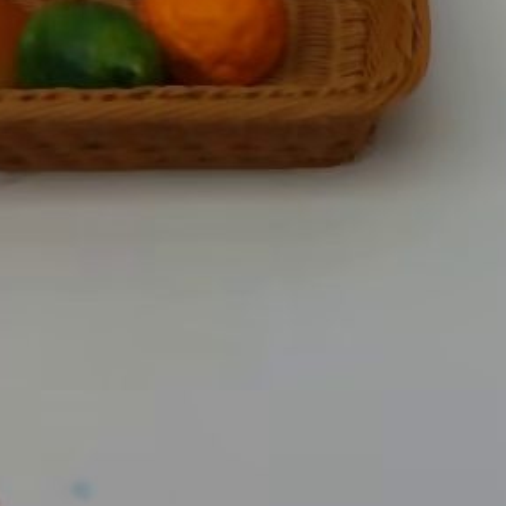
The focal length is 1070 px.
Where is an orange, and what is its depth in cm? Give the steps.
Position in the image: (214, 16)
Edges: (143, 18), (285, 18)
Size in pixels = 285 - 143 = 142 px
Physical size ~ 7.5 cm
Depth = focal length * physical size / size in pixels = 1070 * 7.5 / 142 = 56.5 cm
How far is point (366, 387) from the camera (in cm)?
45.9
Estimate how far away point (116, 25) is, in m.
0.529
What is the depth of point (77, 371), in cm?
46.9
